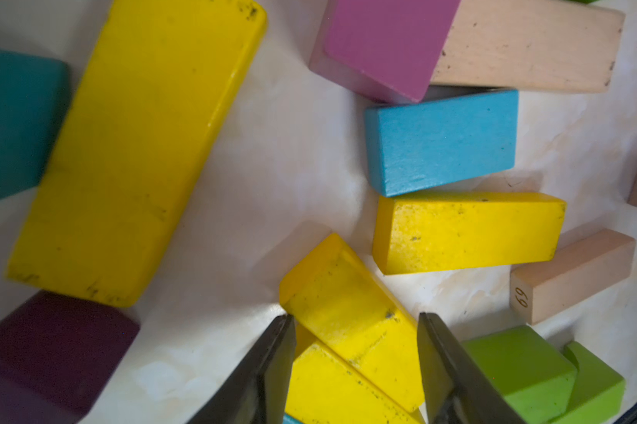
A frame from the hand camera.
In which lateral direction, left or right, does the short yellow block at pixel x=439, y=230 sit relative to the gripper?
Right.
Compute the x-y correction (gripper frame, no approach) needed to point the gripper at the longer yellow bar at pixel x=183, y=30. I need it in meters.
Left 0.043 m, up 0.091 m.
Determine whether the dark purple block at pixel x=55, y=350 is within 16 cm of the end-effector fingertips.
Yep.
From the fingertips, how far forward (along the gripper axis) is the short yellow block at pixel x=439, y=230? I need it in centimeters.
2.4 cm.
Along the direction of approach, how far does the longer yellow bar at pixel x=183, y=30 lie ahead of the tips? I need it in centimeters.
1.2 cm.
